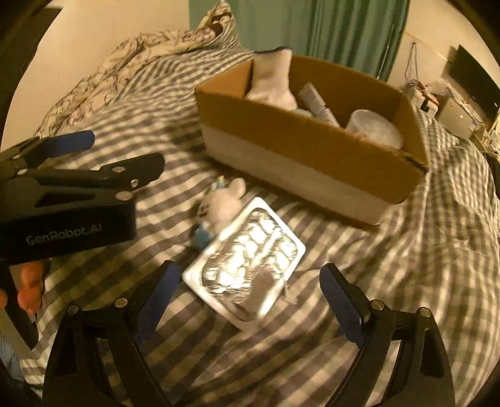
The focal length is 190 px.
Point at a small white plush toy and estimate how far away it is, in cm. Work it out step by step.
Location: (219, 207)
Opposite edges: (194, 244), (239, 177)
Apparent size = √((239 - 194)² + (244 - 177)²) = 81 px
Real size ≈ 7.1 cm
Depth = focal length · real size / apparent size = 190 · 7.1 / 81 = 16.7 cm
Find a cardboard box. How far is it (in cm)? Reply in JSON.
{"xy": [325, 164], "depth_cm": 14.2}
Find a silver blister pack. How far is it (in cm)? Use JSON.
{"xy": [261, 263], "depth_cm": 15.2}
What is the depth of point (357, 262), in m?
0.163
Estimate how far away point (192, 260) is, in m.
0.159
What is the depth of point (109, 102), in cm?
29.4
